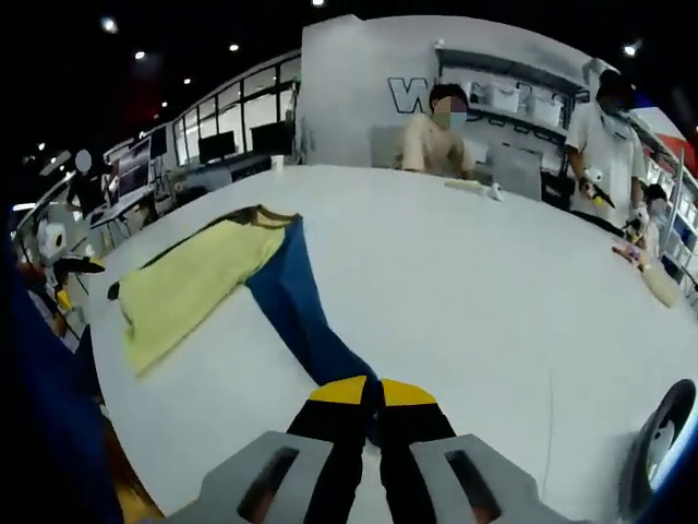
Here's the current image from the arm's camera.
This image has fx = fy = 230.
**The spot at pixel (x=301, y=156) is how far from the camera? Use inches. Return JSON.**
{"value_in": 99.7}

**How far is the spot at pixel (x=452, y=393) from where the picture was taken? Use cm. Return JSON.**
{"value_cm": 18.4}

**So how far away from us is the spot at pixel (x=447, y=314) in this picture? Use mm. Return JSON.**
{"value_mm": 267}

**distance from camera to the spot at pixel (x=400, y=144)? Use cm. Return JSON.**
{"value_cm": 110.0}

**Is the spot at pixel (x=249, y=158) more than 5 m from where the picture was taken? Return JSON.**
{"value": false}

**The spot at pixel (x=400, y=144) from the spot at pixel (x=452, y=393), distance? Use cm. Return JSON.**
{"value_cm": 123.0}

